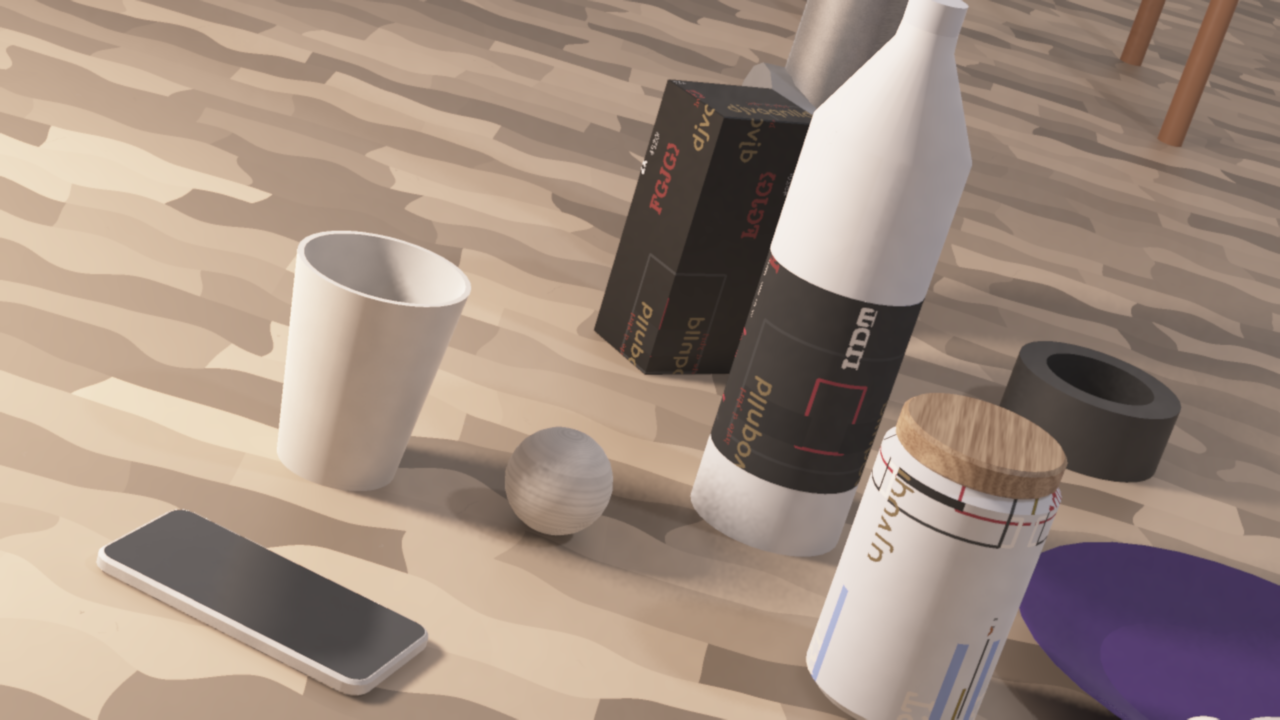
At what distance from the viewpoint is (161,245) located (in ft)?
4.491

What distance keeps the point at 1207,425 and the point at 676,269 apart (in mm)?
470

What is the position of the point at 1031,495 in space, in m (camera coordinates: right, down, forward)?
(0.182, 0.063, 1.024)

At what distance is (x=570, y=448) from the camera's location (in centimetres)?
113.4

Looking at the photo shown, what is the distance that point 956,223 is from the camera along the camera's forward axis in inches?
74.87

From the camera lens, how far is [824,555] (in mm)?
1230

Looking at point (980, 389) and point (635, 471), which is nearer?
point (635, 471)

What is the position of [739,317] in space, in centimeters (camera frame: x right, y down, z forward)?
(6.4, -2.7, 141.7)

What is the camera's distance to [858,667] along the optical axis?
3.478 feet

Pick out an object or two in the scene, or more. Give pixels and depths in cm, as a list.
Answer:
- box (701, 226): 136.2 cm
- jar (936, 561): 102.9 cm

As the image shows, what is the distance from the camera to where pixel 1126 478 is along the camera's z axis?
1.456 metres

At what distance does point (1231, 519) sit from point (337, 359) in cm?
65.2

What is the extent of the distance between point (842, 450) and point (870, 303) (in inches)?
3.47

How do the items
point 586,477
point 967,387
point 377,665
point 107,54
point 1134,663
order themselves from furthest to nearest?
point 107,54, point 967,387, point 1134,663, point 586,477, point 377,665

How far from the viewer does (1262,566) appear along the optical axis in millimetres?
1392

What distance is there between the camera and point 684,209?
1.361 m

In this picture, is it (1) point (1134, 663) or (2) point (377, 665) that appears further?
(1) point (1134, 663)

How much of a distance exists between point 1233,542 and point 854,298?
15.82 inches
